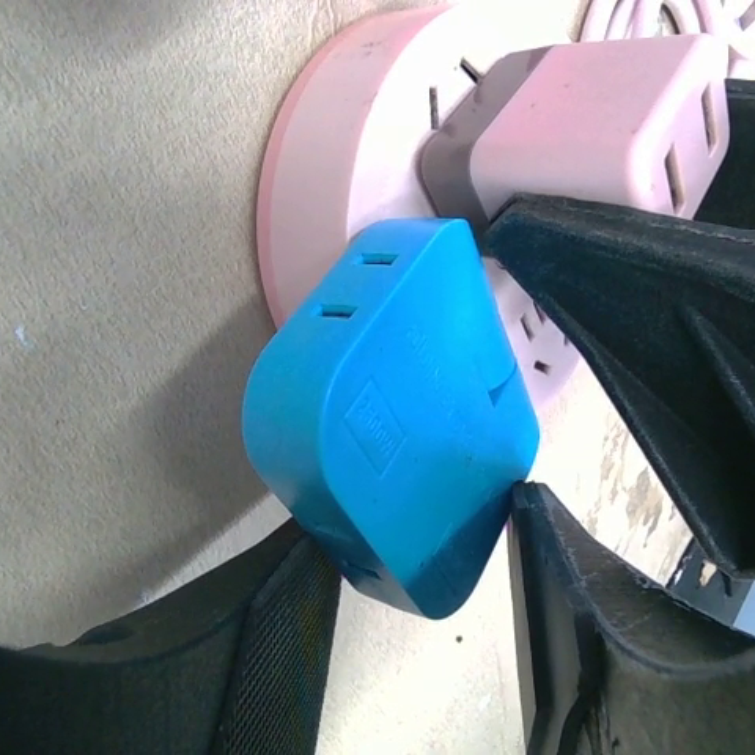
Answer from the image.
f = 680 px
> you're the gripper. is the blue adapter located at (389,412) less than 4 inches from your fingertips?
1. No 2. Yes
2
